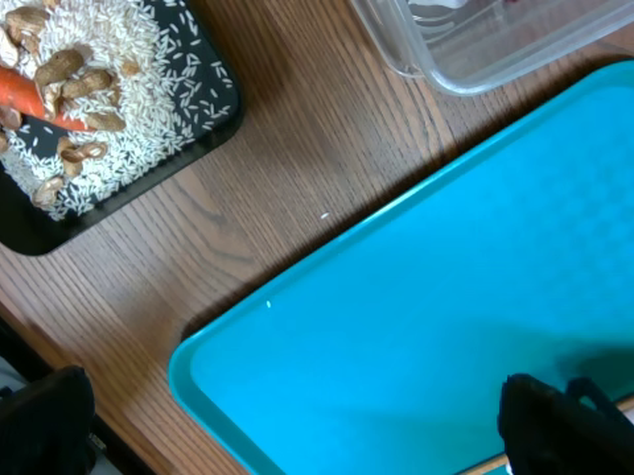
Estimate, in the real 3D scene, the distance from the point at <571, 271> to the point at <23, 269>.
about 413 millimetres

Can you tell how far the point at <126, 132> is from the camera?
about 276 millimetres

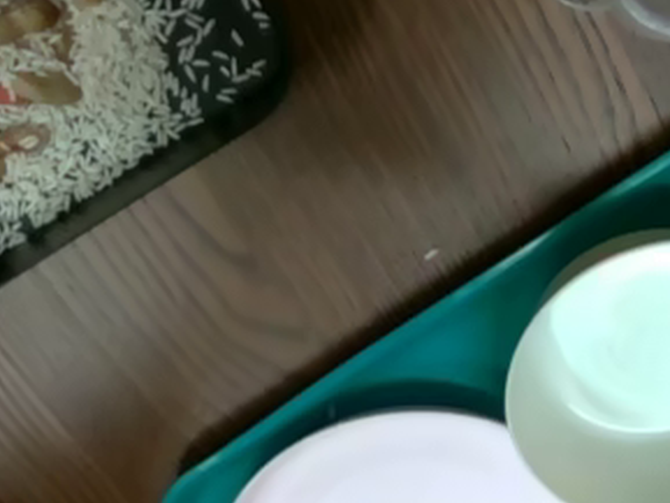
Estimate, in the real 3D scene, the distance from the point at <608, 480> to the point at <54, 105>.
about 257 millimetres

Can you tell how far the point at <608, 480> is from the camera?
about 288 millimetres

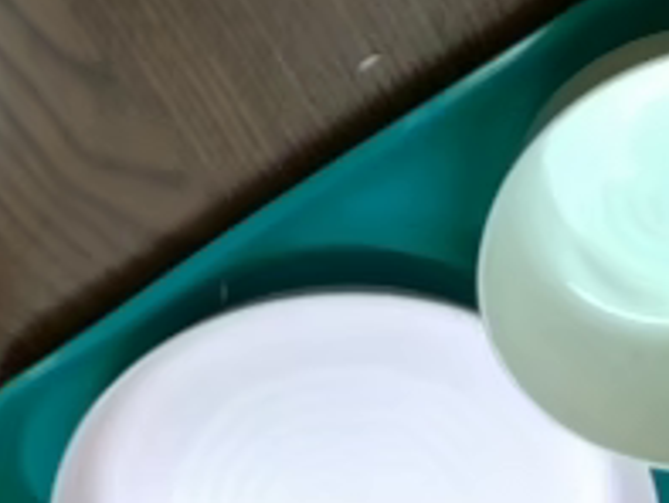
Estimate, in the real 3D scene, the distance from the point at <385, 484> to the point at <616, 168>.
about 127 millimetres

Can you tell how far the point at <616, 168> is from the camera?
about 305 millimetres

